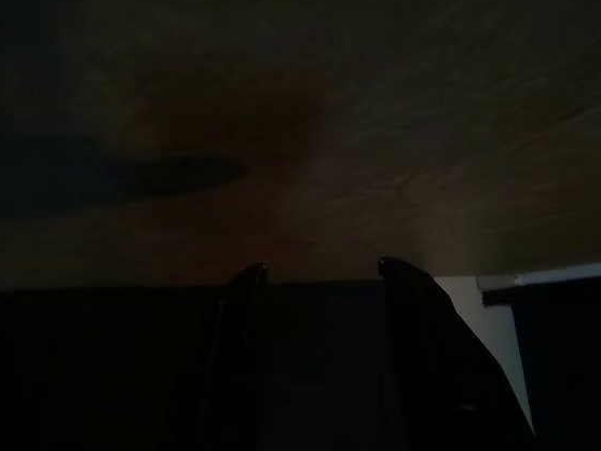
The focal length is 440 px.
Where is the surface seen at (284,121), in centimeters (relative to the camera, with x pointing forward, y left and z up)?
(11.1, 0.4, 2.7)

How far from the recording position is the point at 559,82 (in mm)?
103

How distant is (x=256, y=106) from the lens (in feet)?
0.337

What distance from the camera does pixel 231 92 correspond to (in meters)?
0.096

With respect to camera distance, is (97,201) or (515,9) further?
(97,201)

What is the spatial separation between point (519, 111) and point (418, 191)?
7.7 centimetres

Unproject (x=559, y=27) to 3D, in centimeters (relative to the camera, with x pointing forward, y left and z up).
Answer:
(8.3, -4.9, 3.8)

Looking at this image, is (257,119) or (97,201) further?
(97,201)

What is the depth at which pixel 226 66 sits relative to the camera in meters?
0.087

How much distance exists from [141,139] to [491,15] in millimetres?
87

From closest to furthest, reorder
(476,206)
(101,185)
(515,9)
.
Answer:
(515,9), (101,185), (476,206)

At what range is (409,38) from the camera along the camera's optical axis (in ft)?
0.269

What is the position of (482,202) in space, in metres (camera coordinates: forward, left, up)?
(0.222, -0.092, 0.012)

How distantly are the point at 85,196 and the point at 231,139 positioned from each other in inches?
2.94

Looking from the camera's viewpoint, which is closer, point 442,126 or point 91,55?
point 91,55

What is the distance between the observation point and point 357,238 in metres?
0.271

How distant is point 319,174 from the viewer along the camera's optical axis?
6.10 inches

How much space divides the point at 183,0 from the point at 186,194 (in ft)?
0.334

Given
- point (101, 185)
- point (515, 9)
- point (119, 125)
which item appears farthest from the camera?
point (101, 185)

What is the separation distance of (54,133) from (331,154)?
0.254ft

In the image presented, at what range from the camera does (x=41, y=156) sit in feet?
0.394

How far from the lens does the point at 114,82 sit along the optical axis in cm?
8.9

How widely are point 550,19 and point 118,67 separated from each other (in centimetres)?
8.3
